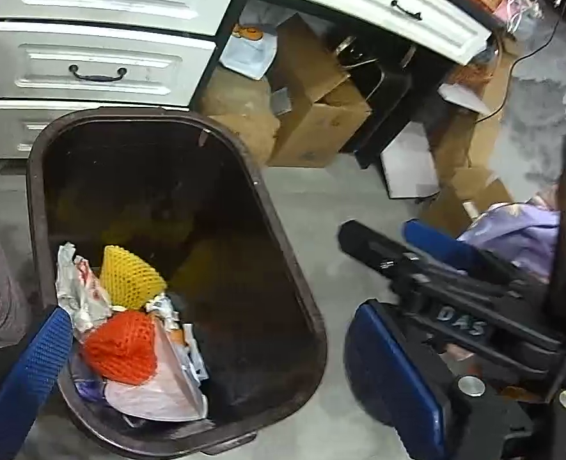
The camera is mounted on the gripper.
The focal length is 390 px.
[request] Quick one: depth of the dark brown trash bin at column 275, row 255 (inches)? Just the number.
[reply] 13.9
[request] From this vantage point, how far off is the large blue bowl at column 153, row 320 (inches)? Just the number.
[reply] no large blue bowl in this image
